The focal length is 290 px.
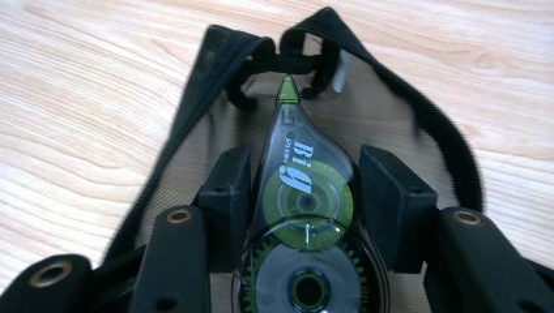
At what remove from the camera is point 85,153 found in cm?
17.3

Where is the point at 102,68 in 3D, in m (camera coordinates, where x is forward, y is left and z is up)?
(0.200, 0.123, 0.062)

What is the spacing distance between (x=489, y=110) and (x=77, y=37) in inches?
11.54

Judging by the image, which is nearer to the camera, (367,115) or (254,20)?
(367,115)

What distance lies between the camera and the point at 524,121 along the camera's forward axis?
173 millimetres

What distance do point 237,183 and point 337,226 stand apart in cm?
3.0

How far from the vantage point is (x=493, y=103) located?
0.179 metres

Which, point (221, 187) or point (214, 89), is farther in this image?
point (214, 89)

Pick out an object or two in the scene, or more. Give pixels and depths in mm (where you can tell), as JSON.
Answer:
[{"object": "clear correction tape dispenser", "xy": [297, 131]}, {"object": "wooden table", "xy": [79, 98], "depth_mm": 190}, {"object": "black mesh zip pouch", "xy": [216, 64]}]

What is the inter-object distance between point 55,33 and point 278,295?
0.842 feet

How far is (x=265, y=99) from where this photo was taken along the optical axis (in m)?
0.183

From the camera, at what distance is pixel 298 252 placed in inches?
2.93

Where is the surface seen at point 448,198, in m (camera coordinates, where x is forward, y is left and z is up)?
(0.155, -0.095, -0.024)

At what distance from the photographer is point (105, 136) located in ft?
0.583

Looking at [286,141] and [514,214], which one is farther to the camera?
[514,214]

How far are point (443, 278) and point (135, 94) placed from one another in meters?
0.196

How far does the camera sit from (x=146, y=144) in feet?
0.572

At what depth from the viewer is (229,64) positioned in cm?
11.1
